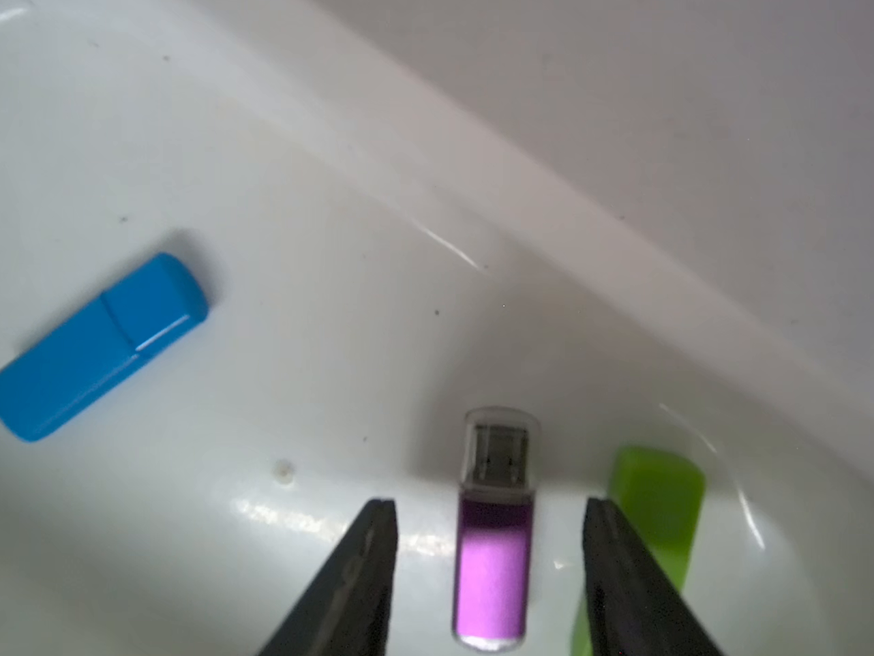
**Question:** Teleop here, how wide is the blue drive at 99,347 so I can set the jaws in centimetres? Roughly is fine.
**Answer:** 2

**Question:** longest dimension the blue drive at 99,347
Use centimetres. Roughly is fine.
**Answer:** 5

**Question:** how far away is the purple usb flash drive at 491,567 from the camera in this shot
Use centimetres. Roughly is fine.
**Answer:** 10

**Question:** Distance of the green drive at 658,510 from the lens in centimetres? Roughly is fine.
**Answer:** 10

